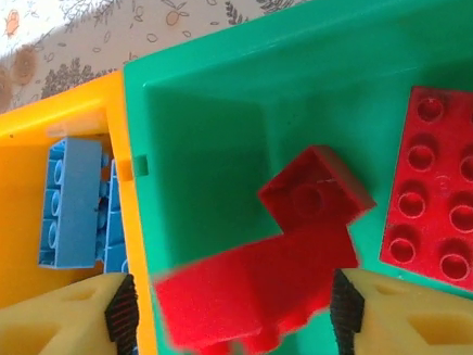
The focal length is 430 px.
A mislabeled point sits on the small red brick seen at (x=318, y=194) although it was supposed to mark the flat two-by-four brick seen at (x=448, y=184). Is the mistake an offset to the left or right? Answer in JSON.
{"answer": "left"}

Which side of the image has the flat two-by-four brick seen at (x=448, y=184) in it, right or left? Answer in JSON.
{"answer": "right"}

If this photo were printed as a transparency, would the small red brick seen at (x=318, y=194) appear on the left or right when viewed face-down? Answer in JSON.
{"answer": "left"}

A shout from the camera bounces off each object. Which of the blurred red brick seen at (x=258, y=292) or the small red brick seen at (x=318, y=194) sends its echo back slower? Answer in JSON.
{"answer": "the small red brick"}

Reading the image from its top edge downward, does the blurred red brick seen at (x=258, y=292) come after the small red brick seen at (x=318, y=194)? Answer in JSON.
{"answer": "yes"}

